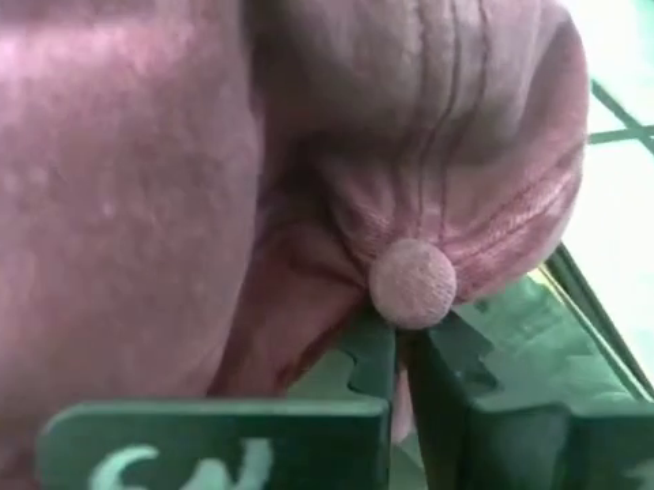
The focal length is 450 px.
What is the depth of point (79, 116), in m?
0.07
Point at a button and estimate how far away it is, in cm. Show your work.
Location: (412, 283)
Endpoints: (382, 255), (444, 316)
Size in pixels = sqrt((444 - 382)^2 + (316 - 255)^2) = 87 px
Real size: about 1.7 cm
Depth = focal length * real size / size in pixels = 450 * 1.7 / 87 = 8.8 cm
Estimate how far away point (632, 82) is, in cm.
216.2
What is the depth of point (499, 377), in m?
0.07
